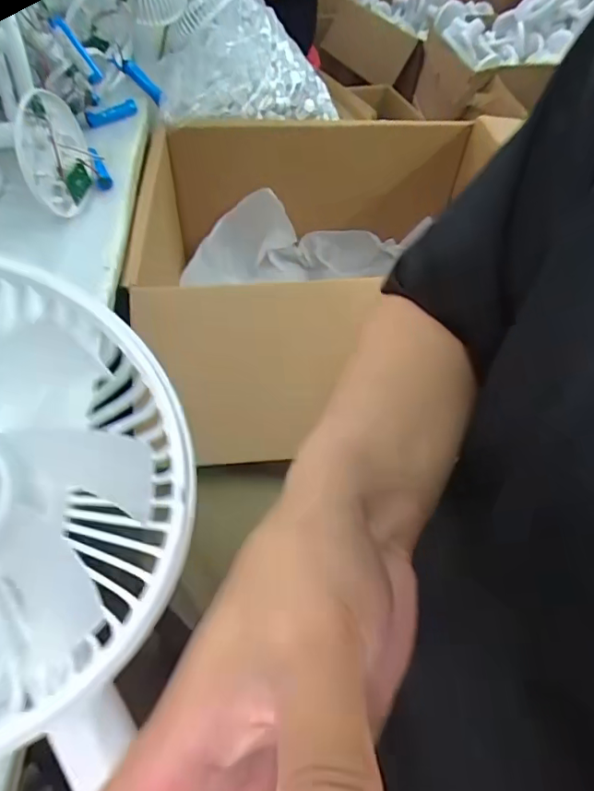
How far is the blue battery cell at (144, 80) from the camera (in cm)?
71.9
